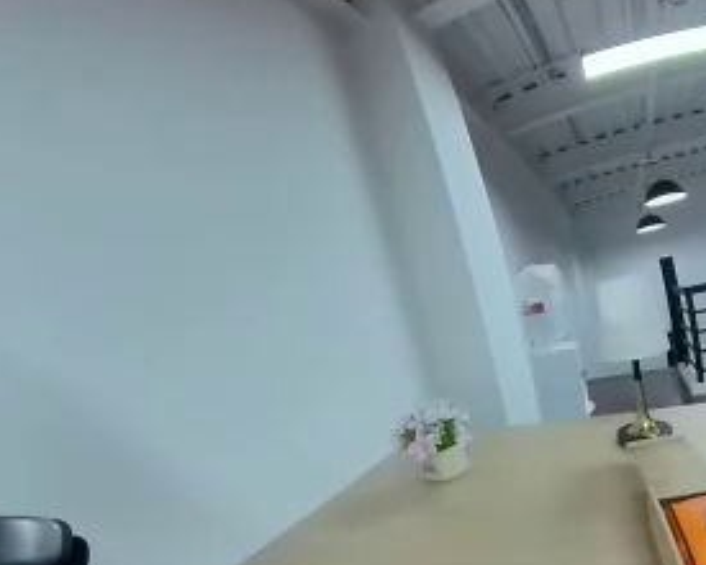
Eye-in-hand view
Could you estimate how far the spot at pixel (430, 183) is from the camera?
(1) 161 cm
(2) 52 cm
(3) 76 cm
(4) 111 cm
1
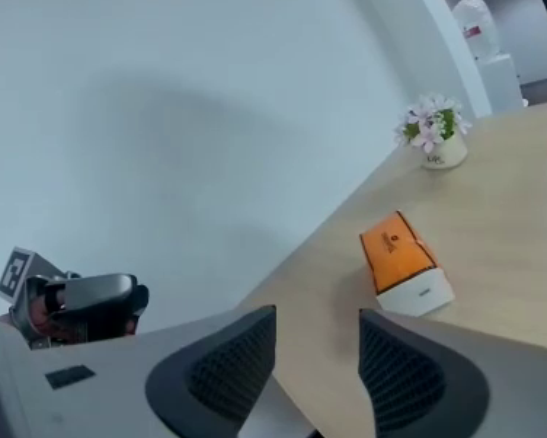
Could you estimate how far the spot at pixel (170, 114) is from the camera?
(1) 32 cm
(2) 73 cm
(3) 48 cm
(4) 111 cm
3
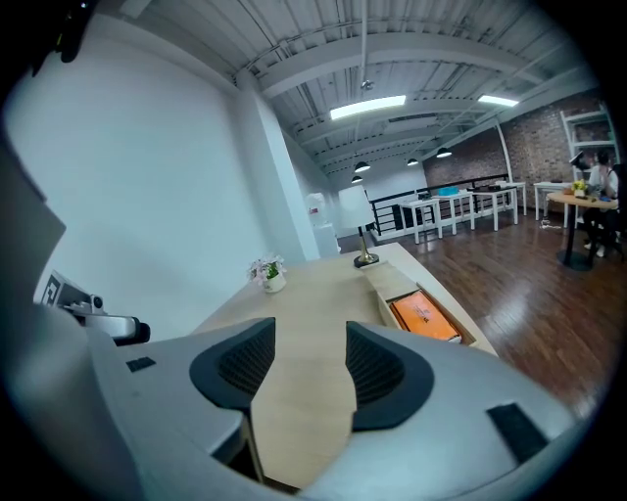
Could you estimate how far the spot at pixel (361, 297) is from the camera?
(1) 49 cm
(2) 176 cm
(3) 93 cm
1
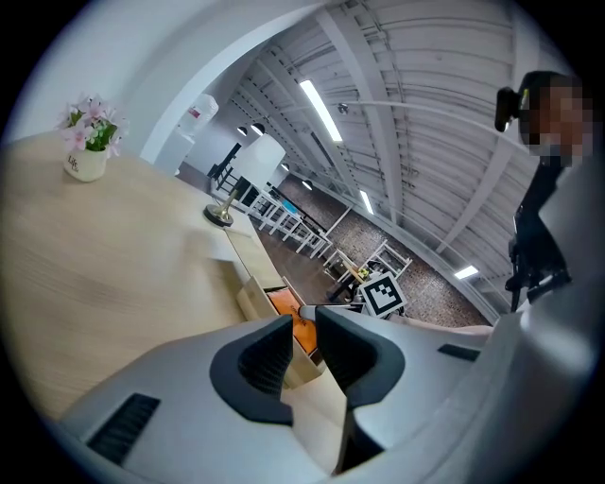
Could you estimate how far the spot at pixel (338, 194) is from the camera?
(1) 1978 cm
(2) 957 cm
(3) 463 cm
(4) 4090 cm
3
